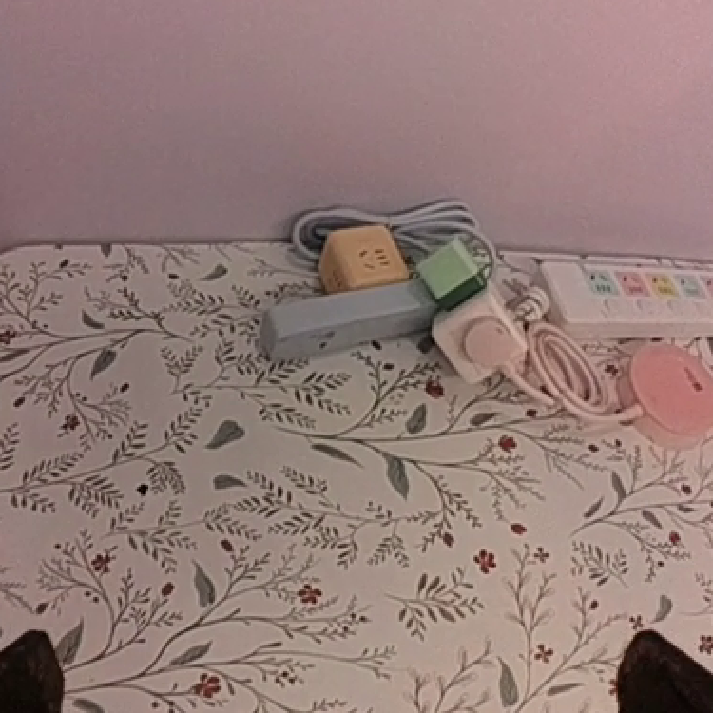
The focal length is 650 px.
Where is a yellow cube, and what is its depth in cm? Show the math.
Location: (358, 259)
Opposite edges: (320, 263), (399, 252)
Span in pixels = √((399 - 320)² + (263 - 252)²) = 80 px
True span ≈ 6.7 cm
Depth = focal length × true span / span in pixels = 650 × 6.7 / 80 = 54.4 cm
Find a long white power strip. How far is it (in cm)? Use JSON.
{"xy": [603, 299], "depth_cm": 59.2}
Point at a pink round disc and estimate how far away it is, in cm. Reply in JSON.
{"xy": [672, 385], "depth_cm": 53.5}
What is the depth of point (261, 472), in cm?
45.7
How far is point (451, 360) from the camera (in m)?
0.502
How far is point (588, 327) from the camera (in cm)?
57.8
